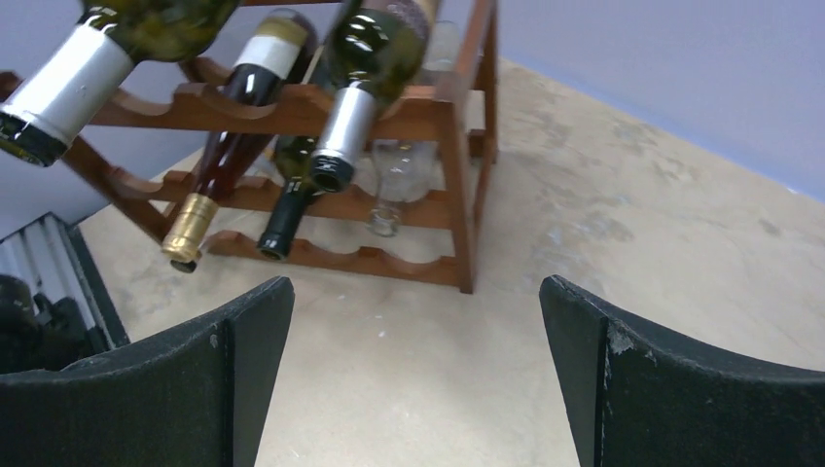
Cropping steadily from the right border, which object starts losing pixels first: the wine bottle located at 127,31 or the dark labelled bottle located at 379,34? the dark labelled bottle
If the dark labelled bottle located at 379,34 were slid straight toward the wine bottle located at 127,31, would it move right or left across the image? left
